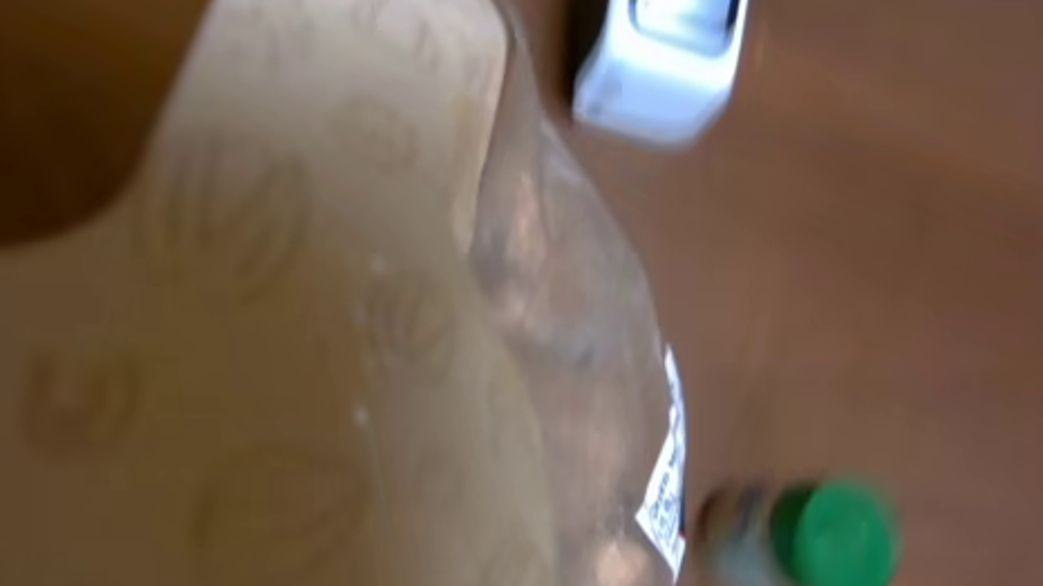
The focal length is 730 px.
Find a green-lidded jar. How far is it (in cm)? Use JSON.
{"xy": [800, 540], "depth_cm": 36.0}
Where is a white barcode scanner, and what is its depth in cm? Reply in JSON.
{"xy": [661, 63], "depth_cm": 41.5}
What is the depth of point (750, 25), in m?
0.492
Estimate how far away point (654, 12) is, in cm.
38.7
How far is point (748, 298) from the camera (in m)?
0.457
